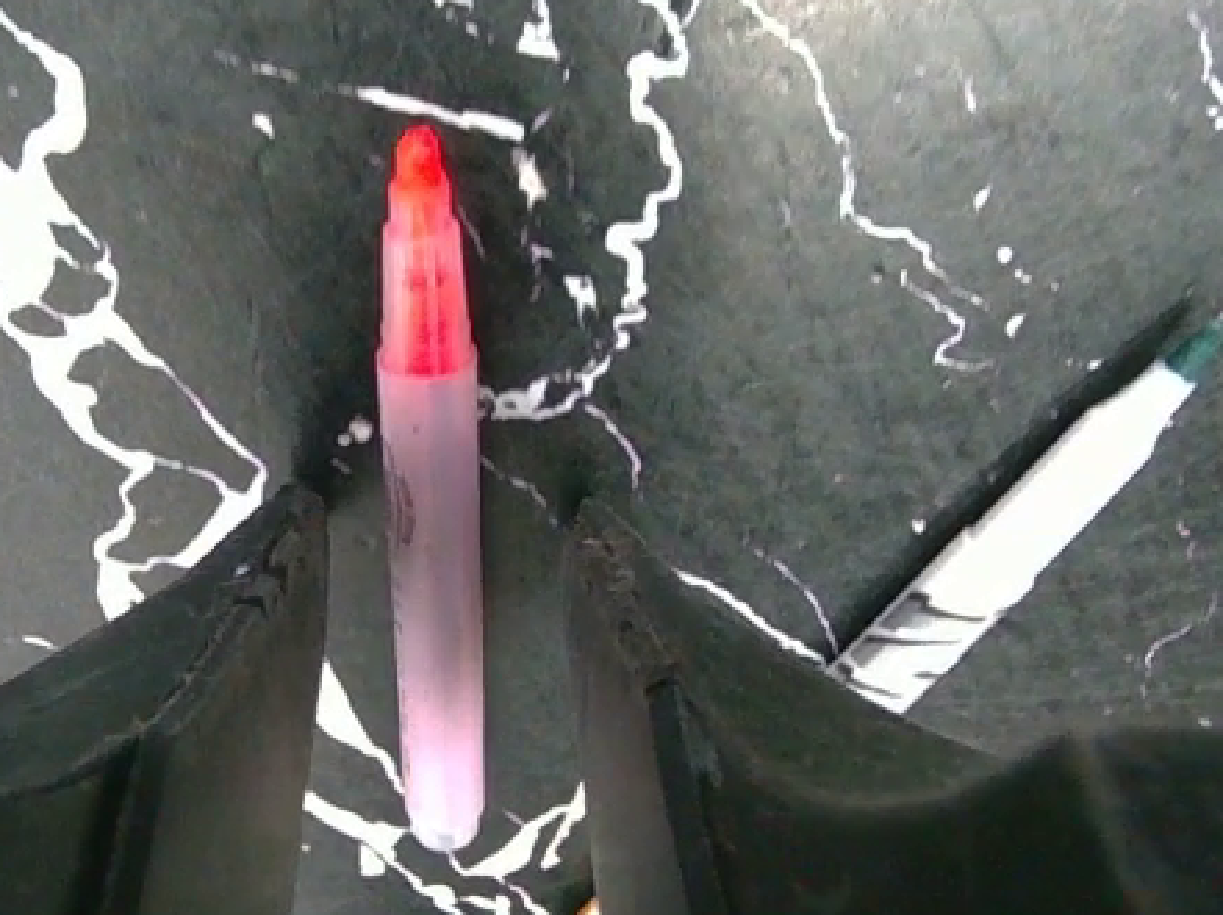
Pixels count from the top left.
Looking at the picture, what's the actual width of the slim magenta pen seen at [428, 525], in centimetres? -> A gripper closing on the slim magenta pen seen at [428, 525] needs an opening of about 1 cm.
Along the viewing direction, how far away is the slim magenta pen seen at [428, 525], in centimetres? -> From the viewpoint of this photo, the slim magenta pen seen at [428, 525] is 14 cm away.
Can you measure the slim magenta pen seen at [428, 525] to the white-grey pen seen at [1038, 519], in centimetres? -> Measured in 3D, the distance from the slim magenta pen seen at [428, 525] to the white-grey pen seen at [1038, 519] is 7 cm.
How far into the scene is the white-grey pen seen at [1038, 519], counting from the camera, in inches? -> The white-grey pen seen at [1038, 519] has a depth from the camera of 6 in.
